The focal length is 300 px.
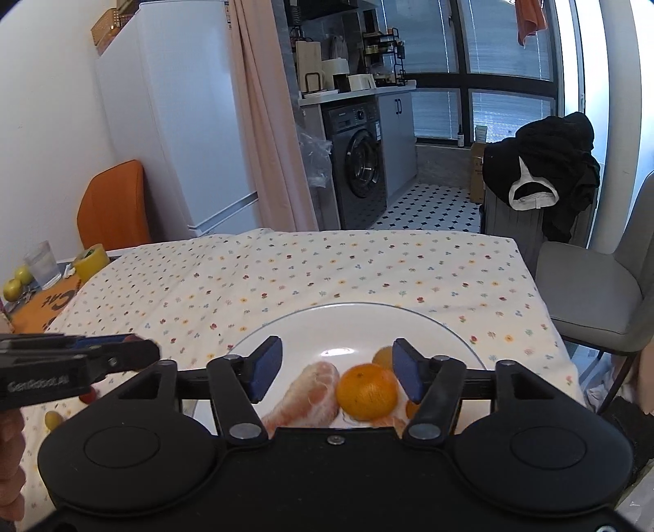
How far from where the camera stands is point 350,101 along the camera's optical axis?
156.6cm

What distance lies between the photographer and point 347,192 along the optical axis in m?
1.72

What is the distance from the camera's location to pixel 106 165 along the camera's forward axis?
1028 mm

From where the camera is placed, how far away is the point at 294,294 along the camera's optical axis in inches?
13.60

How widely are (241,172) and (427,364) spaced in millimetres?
1170

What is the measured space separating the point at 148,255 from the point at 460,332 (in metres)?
0.54

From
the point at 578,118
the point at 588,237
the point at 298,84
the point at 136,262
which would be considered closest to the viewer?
the point at 136,262

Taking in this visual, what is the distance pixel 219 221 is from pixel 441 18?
2.42m

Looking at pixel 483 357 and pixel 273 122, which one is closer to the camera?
pixel 483 357

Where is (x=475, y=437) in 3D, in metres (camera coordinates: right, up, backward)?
(0.028, -0.034, -0.051)

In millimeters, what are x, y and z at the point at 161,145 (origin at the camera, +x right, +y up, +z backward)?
(-588, 417, -835)

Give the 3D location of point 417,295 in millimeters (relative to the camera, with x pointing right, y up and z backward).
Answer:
(84, -26, -313)

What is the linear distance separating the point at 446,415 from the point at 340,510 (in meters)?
0.04

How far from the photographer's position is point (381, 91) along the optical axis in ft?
5.76

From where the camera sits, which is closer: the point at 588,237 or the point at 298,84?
the point at 588,237

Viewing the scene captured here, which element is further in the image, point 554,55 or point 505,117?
point 505,117

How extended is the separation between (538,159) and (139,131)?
54.41 inches

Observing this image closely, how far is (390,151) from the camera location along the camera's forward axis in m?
2.11

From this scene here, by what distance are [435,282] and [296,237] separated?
228mm

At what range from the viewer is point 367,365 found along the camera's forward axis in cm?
20.5

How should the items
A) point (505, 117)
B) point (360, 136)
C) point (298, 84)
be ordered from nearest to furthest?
point (298, 84)
point (360, 136)
point (505, 117)

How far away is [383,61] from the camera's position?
2.21 meters

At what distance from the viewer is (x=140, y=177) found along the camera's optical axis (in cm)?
92.3
